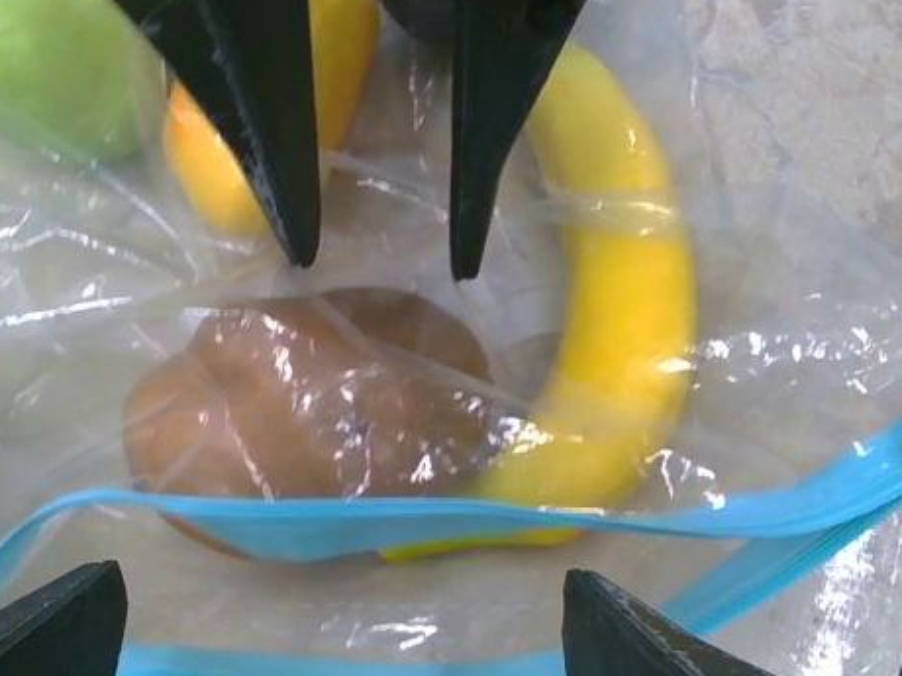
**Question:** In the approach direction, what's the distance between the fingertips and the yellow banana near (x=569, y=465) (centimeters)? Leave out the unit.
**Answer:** 5.2

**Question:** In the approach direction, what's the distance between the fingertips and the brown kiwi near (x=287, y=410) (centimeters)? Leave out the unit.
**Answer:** 5.7

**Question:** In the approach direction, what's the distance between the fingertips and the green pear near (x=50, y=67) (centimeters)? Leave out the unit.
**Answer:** 14.4

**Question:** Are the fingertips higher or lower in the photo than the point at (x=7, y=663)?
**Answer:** higher

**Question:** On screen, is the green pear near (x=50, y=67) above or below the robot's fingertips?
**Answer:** above

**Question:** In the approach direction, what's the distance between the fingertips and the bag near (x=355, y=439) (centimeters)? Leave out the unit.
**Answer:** 5.1

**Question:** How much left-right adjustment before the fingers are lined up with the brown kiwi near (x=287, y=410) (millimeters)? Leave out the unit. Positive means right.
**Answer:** -15

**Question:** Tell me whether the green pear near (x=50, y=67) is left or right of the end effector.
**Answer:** left

